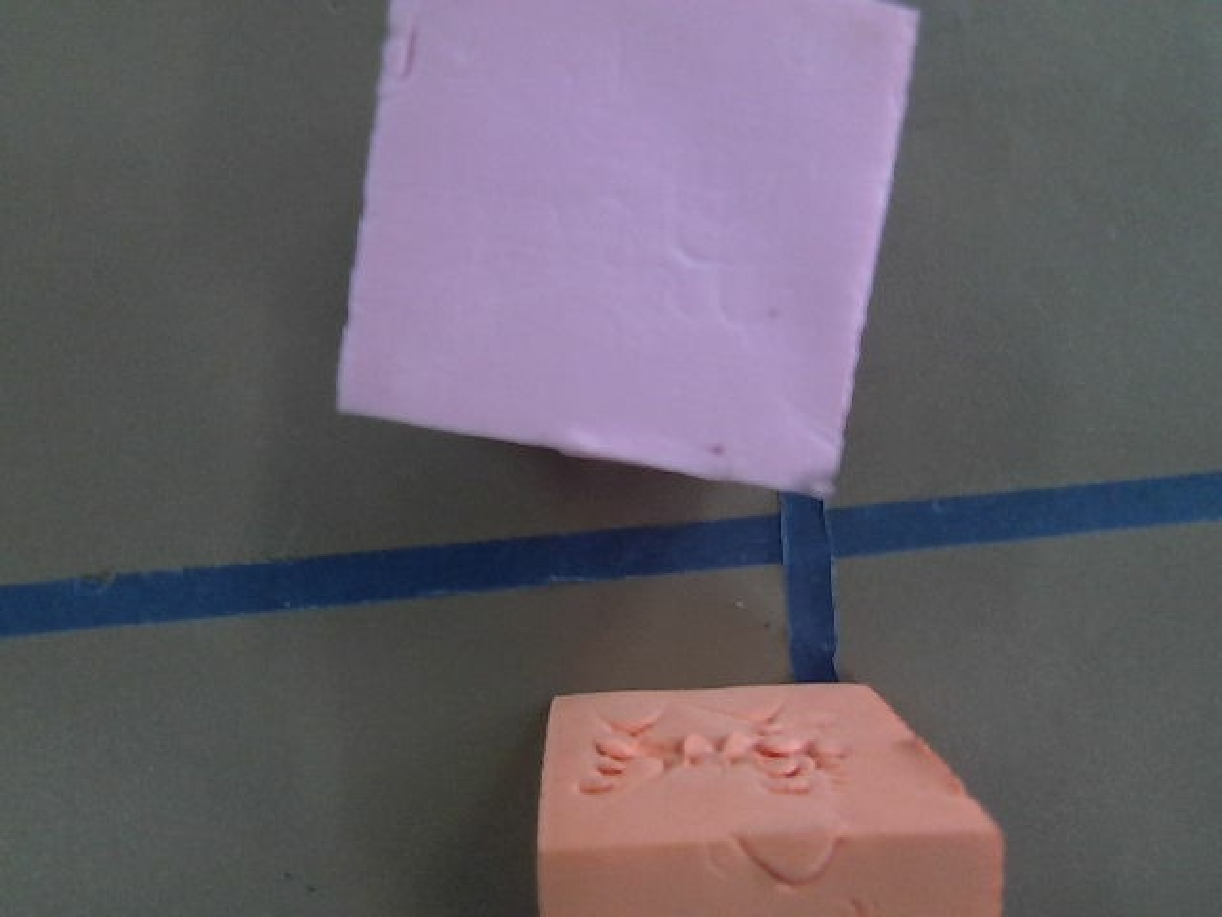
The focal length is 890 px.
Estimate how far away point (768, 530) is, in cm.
17.1
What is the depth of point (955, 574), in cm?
17.4
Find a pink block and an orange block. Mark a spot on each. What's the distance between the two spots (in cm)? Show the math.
Pink block: at (621, 230), depth ≈ 10.6 cm
Orange block: at (764, 812), depth ≈ 12.0 cm
Difference across the image ≈ 7.8 cm
Depth difference = 12.0 − 10.6 = 1.4 cm
Total distance = √(difference across the image² + depth difference²) = √(7.8² + 1.4²) = 7.9 cm
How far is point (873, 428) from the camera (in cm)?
17.1
